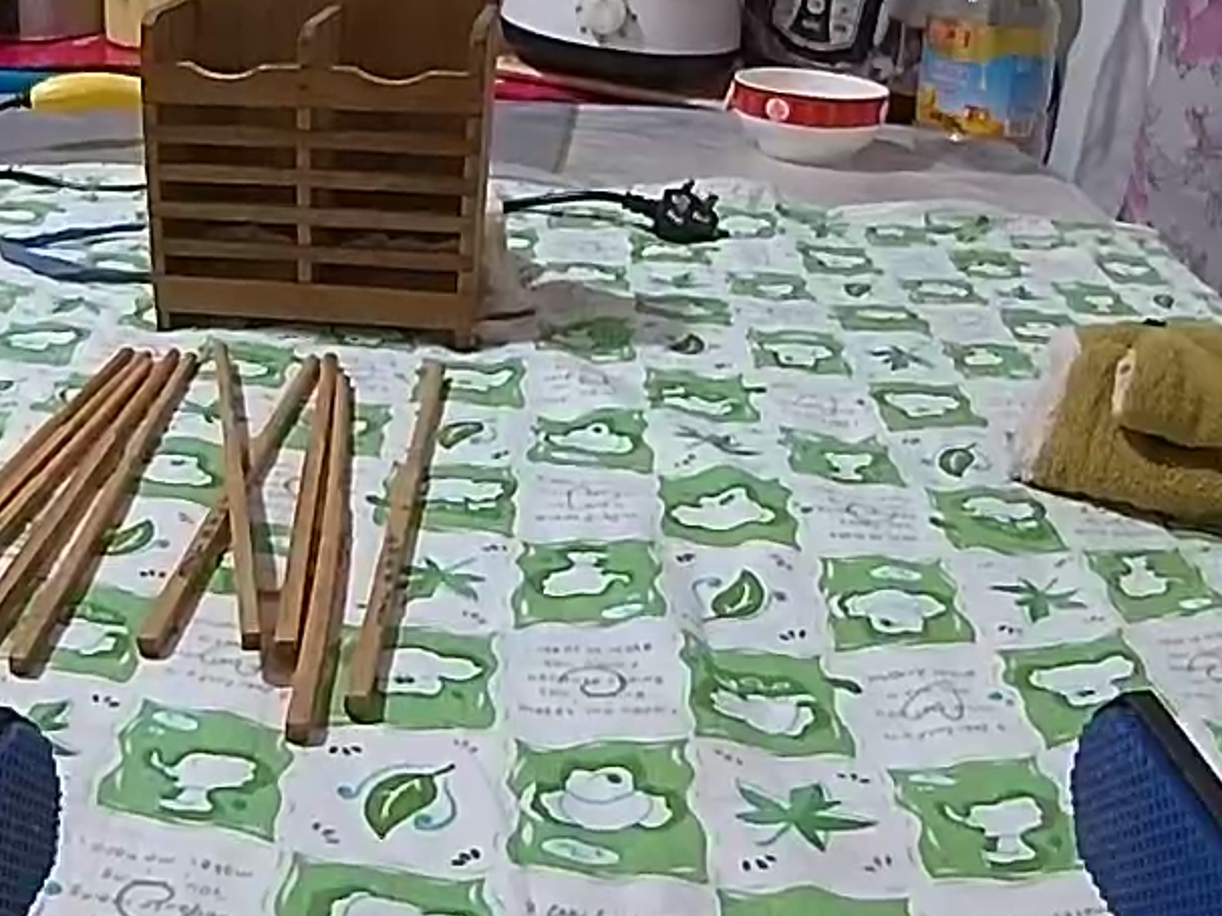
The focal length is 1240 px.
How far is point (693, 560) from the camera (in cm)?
37.6
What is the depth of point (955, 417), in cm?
48.7
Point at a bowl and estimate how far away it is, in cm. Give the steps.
Pixel: (796, 111)
Endpoints: (735, 114), (884, 114)
Span in pixels = 884 - 735 = 149 px
Actual span: about 11.3 cm
Depth = focal length * actual span / span in pixels = 1240 * 11.3 / 149 = 94.0 cm
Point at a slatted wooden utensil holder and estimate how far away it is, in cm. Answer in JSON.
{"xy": [317, 85], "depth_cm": 48.8}
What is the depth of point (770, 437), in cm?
45.8
